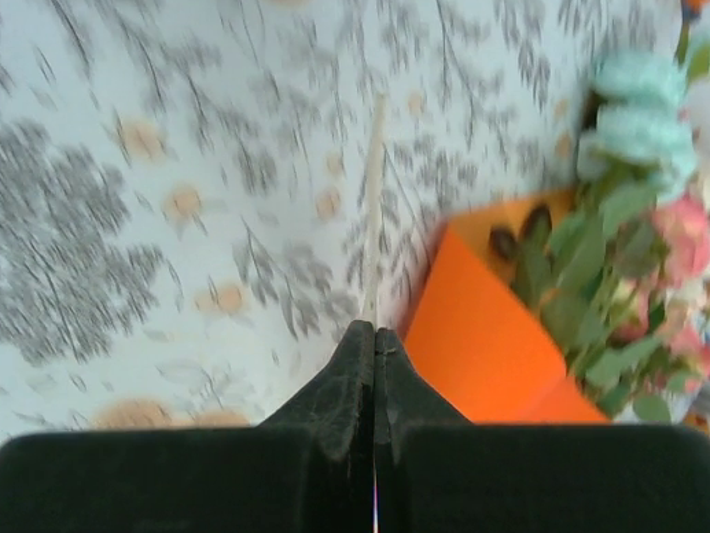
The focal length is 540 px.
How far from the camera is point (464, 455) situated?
32mm

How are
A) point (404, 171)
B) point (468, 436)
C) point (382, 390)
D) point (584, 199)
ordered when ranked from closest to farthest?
1. point (468, 436)
2. point (382, 390)
3. point (404, 171)
4. point (584, 199)

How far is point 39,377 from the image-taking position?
19.5cm

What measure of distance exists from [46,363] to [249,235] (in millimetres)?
90

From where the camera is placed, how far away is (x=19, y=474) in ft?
0.108

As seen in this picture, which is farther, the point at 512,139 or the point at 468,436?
the point at 512,139

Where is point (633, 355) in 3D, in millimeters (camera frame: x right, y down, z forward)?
(226, 72, 427)

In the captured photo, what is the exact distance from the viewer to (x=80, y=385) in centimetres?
20.6

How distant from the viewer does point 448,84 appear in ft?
0.906

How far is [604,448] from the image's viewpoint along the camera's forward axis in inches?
1.27

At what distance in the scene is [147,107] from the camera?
7.45 inches

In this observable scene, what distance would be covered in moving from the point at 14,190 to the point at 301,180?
10.8 centimetres

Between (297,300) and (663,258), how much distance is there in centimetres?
26.9

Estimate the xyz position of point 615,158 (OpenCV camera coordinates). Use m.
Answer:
(0.167, -0.069, 0.337)

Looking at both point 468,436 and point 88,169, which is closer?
point 468,436

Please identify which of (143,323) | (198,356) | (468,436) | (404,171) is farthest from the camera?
(404,171)

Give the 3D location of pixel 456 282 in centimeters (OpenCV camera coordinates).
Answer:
(5.5, 0.9, 29.1)

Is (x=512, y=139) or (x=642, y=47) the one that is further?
(x=642, y=47)

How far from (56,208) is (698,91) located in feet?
1.690

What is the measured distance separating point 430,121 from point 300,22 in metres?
0.090

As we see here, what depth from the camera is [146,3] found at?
7.03 inches

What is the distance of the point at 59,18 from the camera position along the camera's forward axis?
165mm

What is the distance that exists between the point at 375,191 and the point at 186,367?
0.121 m
